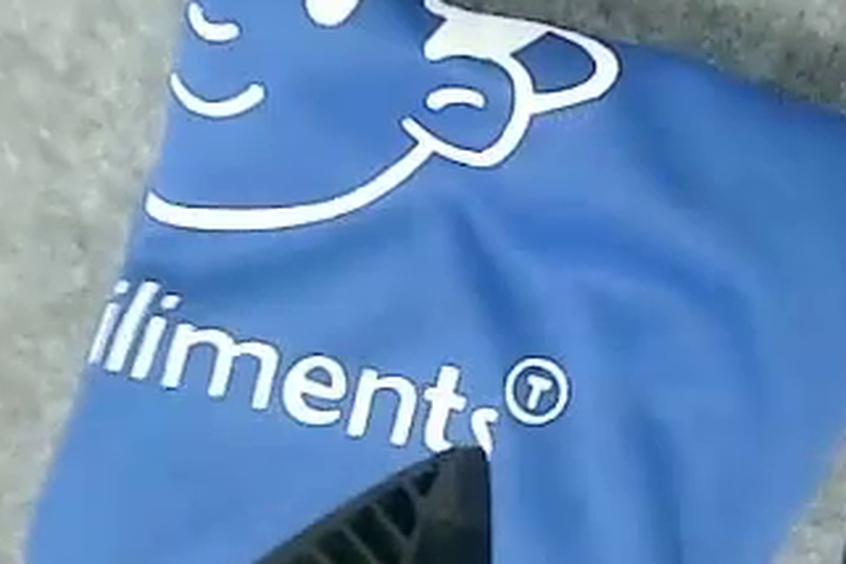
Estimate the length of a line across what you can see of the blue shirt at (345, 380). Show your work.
Actual size ~ 14.0 cm
Edges: (115, 288), (773, 552)
Size in the image = sqrt((773 - 115)**2 + (552 - 288)**2) = 709 px
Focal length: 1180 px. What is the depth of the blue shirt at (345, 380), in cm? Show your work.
Distance = focal length * actual size / size in the image = 1180 * 14.0 / 709 = 23.3 cm
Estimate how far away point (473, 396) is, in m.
0.23
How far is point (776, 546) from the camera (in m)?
0.23
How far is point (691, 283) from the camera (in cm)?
21.6
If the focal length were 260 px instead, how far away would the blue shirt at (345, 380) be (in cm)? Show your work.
Distance = focal length * actual size / size in the image = 260 * 14.0 / 709 = 5.1 cm
